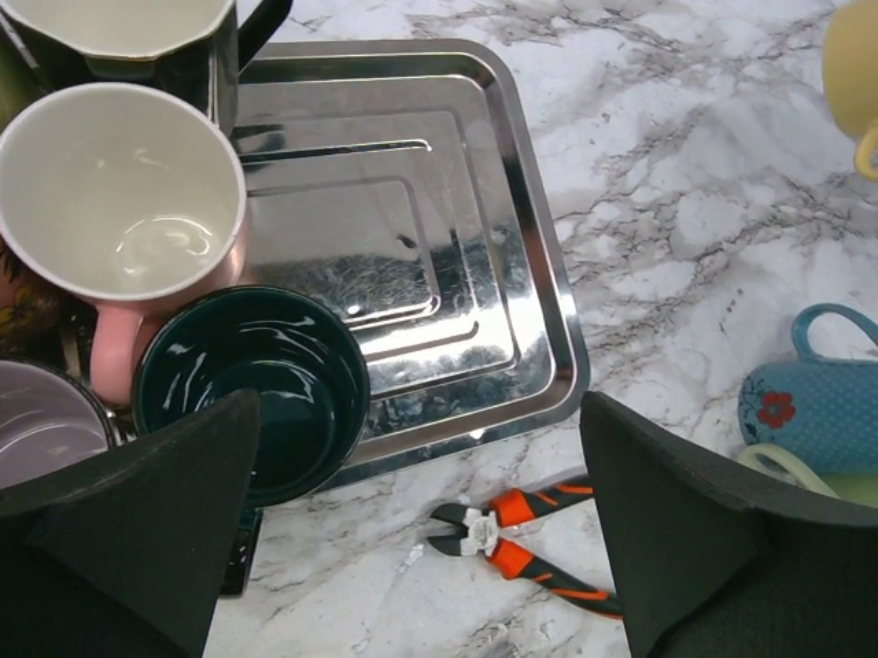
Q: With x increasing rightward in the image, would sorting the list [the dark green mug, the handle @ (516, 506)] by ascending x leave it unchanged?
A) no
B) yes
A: B) yes
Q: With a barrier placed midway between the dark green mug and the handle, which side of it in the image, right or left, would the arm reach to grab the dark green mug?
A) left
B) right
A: A) left
